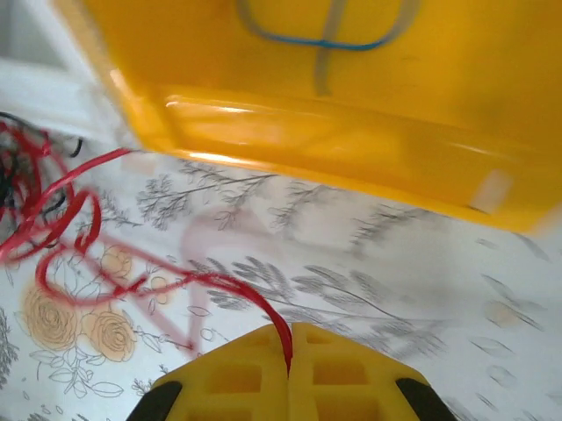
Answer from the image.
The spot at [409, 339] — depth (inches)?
5.1 inches
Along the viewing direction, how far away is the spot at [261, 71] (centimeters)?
13.0 centimeters
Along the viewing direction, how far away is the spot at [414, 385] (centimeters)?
6.1 centimeters
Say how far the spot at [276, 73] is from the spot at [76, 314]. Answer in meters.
0.158 meters
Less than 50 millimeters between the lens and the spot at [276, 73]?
No
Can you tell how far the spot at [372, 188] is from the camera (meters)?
0.094 meters
